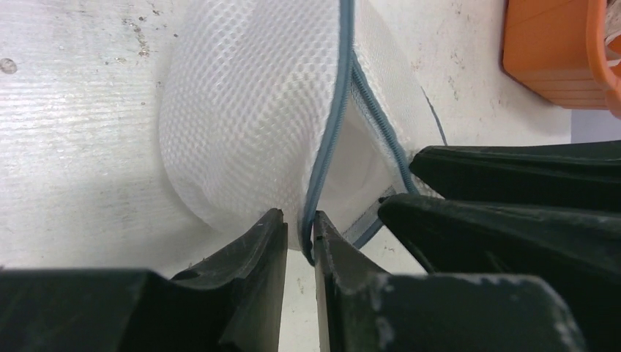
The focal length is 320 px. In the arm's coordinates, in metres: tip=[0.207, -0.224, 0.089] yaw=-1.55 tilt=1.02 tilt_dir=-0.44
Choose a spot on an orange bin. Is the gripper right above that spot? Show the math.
Orange bin: pixel (549, 51)
Spot straight below the gripper: (233, 202)
Offset right in the picture ≈ 0.336 m
Offset up in the picture ≈ 0.156 m
Picture right, in the arm's axes = (cos(yaw), sin(yaw)) = (cos(-1.55), sin(-1.55)) = (0.021, -1.000)
Picture up, in the arm's axes = (-sin(yaw), cos(yaw)) = (1.000, 0.021)
Move = offset right * picture right + offset up * picture up = 0.336 * (0.021, -1.000) + 0.156 * (1.000, 0.021) = (0.163, -0.333) m
Goal = tip + move = (0.207, -0.224) + (0.163, -0.333) = (0.370, -0.557) m
Distance to move = sqrt(0.163^2 + (-0.333)^2) = 0.371 m
Lined up (within 0.02 m)? 0.371 >= 0.02, so no
